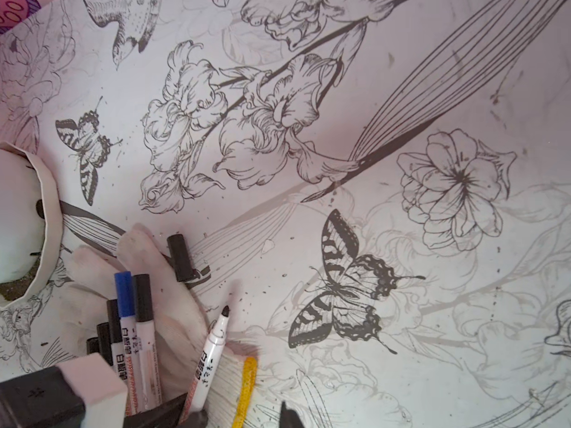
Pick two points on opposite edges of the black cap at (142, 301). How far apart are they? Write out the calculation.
Physical span ≈ 3.4 cm
Endpoints: (140, 274), (144, 321)
Span in the image = √((144 - 140)² + (321 - 274)²) = 47 px
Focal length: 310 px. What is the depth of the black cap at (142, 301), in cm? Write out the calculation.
Distance from the camera = focal length · physical span / span in the image = 310 · 3.4 / 47 = 22.4 cm
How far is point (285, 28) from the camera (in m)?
0.216
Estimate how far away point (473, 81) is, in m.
0.171
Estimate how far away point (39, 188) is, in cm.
31.6
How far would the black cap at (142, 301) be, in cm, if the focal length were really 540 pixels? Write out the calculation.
Distance from the camera = focal length · physical span / span in the image = 540 · 3.4 / 47 = 39.1 cm
